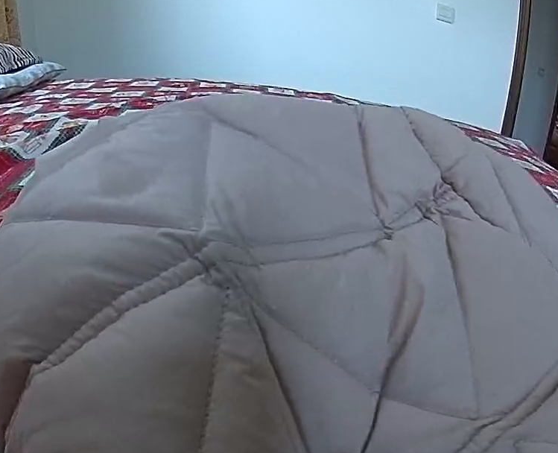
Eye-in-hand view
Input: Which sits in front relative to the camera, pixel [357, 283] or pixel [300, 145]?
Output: Pixel [357, 283]
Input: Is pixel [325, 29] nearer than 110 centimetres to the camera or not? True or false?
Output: False
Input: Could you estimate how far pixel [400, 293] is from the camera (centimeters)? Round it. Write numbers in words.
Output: Twelve centimetres
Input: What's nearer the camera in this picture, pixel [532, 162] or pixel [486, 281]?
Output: Pixel [486, 281]
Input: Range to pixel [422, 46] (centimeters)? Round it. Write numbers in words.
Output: Two hundred seventeen centimetres
